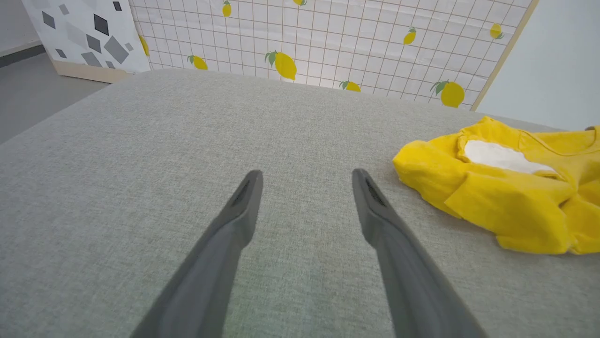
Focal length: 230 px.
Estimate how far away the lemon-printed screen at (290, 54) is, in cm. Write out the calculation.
Actual size ~ 122.1 cm
Edges: (149, 54), (504, 54)
Size in the image = 504 - 149 = 355 px
Depth = focal length * actual size / size in the image = 230 * 122.1 / 355 = 79.1 cm
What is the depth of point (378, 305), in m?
0.117
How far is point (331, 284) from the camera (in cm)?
12.3
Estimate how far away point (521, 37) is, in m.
0.757
